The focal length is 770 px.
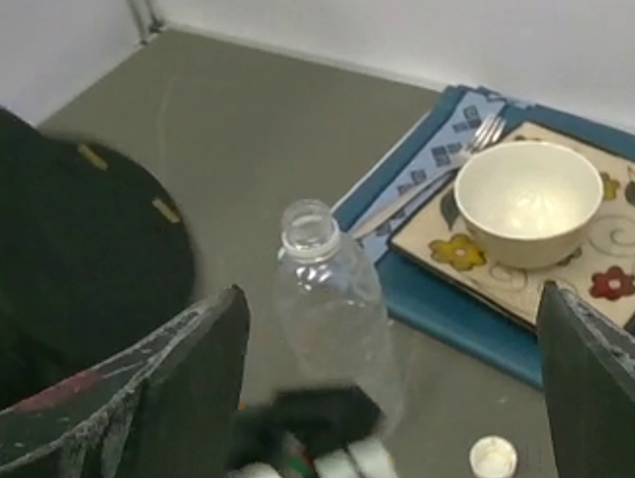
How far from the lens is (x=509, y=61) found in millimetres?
793

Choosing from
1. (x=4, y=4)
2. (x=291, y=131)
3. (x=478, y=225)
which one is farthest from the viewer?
(x=4, y=4)

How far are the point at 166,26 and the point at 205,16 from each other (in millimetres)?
74

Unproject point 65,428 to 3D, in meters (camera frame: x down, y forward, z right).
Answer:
(0.020, 0.086, -0.026)

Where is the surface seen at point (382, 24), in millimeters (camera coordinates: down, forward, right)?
(-246, 861, 75)

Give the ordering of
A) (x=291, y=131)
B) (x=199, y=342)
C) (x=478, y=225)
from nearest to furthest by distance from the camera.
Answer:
1. (x=199, y=342)
2. (x=478, y=225)
3. (x=291, y=131)

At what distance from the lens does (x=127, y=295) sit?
0.173m

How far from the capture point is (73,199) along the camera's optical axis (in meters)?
0.173

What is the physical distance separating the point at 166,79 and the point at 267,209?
29.5 centimetres

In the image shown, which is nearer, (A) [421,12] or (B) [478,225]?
(B) [478,225]

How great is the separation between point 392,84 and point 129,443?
79.6cm

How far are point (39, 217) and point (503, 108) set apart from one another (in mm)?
677

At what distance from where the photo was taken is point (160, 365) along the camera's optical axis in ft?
0.347

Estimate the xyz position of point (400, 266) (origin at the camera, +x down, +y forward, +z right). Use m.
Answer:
(0.023, 0.651, 0.072)

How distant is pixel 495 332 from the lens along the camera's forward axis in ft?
1.917

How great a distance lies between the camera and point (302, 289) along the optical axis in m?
0.437

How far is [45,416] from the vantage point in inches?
3.54

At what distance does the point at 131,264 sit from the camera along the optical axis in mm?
177

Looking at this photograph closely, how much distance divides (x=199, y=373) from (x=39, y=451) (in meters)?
0.046

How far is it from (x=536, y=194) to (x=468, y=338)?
0.138 meters

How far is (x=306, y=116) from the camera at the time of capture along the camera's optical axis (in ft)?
2.766

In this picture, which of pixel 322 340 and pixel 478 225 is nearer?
pixel 322 340

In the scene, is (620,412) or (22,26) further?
(22,26)
